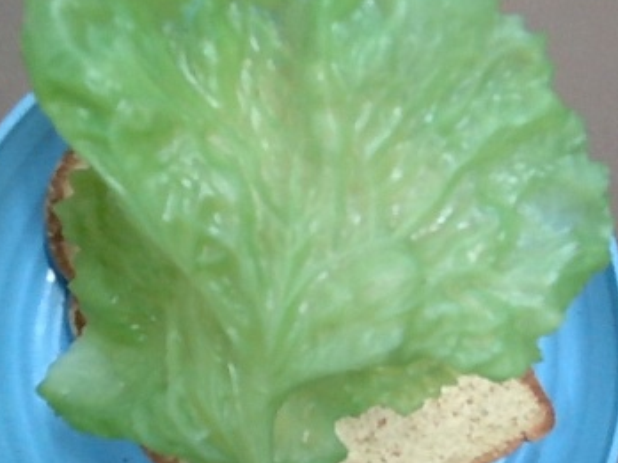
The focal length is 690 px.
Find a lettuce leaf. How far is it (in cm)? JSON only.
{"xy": [318, 270], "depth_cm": 11.7}
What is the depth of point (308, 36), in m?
0.115
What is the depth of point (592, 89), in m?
0.253
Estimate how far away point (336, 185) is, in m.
0.116
